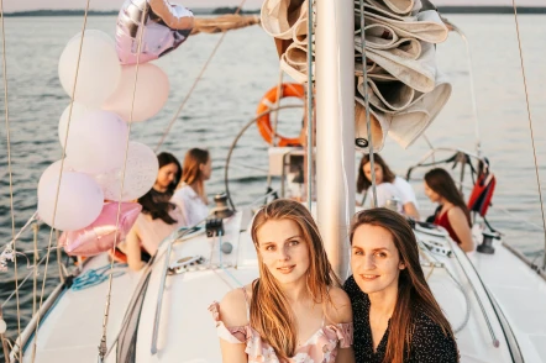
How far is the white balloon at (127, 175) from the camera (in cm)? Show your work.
Endpoints: (151, 149), (106, 200)
Real span: about 31.2 cm
Span in pixels = sqrt((151 - 106)^2 + (200 - 149)^2) = 68 px
Focal length: about 840 px
Depth = focal length * real span / span in pixels = 840 * 31.2 / 68 = 385.4 cm
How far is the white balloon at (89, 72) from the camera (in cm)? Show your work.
Endpoints: (89, 29), (89, 105)
Real span: about 31.9 cm
Span in pixels = 105 - 29 = 76 px
Depth = focal length * real span / span in pixels = 840 * 31.9 / 76 = 352.6 cm
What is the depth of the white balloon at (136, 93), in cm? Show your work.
Endpoints: (155, 64), (127, 122)
Real span: about 29.5 cm
Span in pixels = sqrt((155 - 127)^2 + (122 - 64)^2) = 64 px
Depth = focal length * real span / span in pixels = 840 * 29.5 / 64 = 387.2 cm
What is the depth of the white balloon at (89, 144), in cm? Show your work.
Endpoints: (94, 108), (94, 176)
Real span: about 29.0 cm
Span in pixels = 176 - 108 = 68 px
Depth = focal length * real span / span in pixels = 840 * 29.0 / 68 = 358.2 cm
